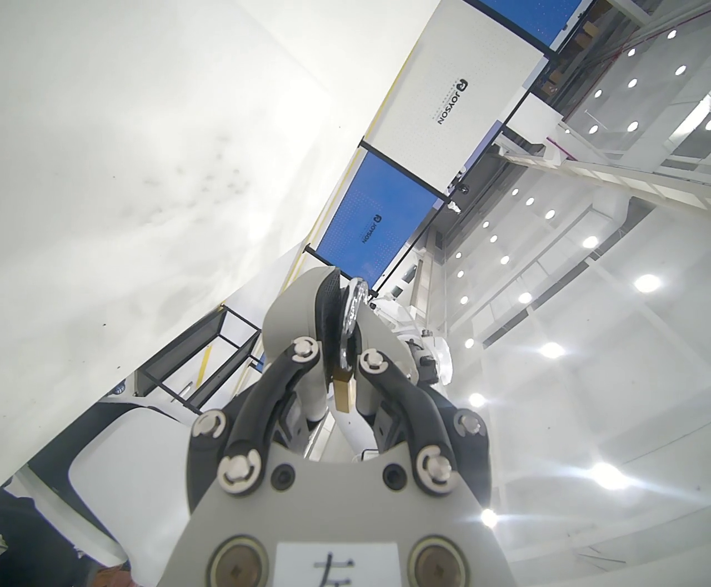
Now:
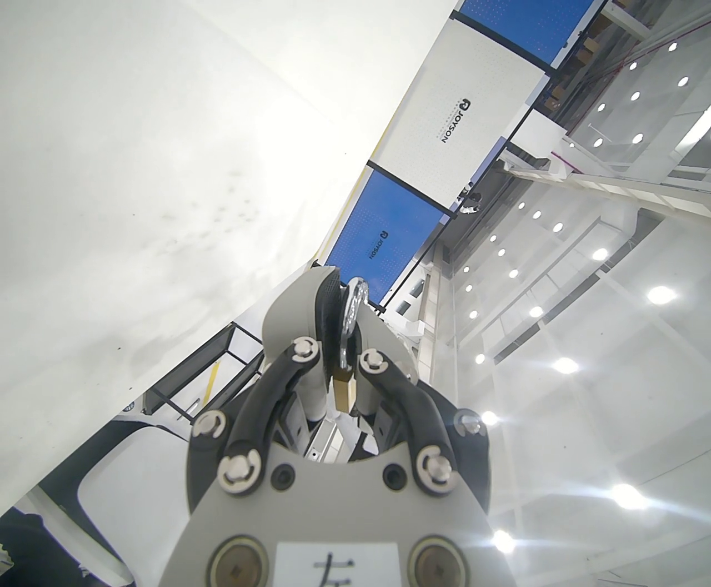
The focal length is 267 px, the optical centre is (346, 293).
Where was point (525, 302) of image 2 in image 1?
[515, 288]
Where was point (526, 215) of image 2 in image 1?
[519, 202]
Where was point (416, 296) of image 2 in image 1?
[409, 281]
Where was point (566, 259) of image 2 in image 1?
[557, 246]
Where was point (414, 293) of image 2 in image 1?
[406, 279]
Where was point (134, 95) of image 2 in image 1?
[114, 43]
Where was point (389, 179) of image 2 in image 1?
[383, 161]
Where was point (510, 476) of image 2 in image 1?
[495, 455]
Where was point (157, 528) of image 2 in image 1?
[150, 507]
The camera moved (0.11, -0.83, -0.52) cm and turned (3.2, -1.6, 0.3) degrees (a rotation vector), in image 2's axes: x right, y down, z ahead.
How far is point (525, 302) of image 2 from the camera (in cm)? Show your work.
Same point in image 1: (515, 288)
Lens distortion: small
With the camera's turn undone = (515, 288) rotated by (-3.2, 1.6, -0.3) degrees = (526, 302)
Shift in x = 526 - 525 = 1 px, too small to triangulate
Estimated depth ~ 541.0 cm
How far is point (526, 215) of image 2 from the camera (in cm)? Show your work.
Same point in image 1: (519, 202)
Lens distortion: small
With the camera's turn undone = (519, 202) rotated by (-3.2, 1.6, -0.3) degrees = (526, 216)
Shift in y = 216 - 215 = 1 px, too small to triangulate
Estimated depth ~ 643.7 cm
